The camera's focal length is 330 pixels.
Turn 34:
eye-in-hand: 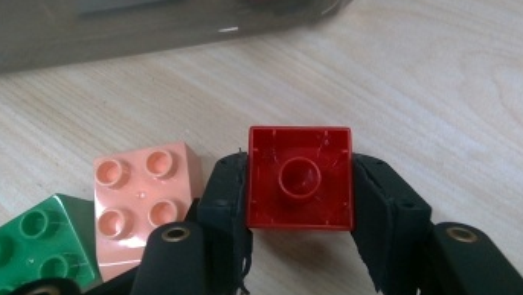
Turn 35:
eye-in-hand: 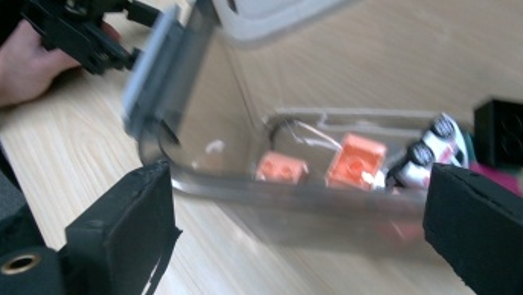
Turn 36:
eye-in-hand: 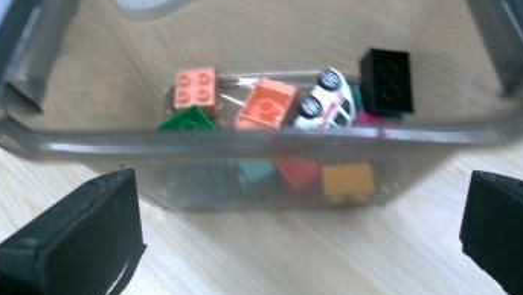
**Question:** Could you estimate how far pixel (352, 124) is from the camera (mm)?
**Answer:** 232 mm

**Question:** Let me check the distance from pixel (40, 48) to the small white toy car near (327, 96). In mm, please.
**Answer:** 169 mm

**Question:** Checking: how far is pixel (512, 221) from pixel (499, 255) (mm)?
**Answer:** 9 mm

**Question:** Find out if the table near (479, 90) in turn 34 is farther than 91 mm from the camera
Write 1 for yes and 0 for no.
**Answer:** 1

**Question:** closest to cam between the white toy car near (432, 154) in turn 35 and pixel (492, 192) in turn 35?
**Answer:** Pixel (492, 192) in turn 35

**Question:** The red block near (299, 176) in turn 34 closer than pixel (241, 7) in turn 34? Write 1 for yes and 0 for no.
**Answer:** 1

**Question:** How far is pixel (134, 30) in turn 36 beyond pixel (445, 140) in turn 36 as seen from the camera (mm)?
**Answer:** 138 mm

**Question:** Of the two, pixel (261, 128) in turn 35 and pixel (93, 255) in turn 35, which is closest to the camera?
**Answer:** Pixel (93, 255) in turn 35

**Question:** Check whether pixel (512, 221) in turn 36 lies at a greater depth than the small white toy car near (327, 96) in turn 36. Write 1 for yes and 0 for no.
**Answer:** 0

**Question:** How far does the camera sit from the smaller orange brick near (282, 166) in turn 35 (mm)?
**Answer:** 260 mm

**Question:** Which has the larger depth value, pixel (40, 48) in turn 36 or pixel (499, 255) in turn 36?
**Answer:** Pixel (40, 48) in turn 36

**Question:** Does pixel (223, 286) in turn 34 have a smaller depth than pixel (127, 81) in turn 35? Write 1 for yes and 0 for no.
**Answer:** 1

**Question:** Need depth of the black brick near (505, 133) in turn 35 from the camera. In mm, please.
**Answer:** 214 mm

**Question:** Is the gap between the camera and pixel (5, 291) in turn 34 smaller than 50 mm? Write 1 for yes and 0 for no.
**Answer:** 0

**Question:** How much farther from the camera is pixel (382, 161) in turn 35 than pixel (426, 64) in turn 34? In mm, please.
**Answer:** 112 mm

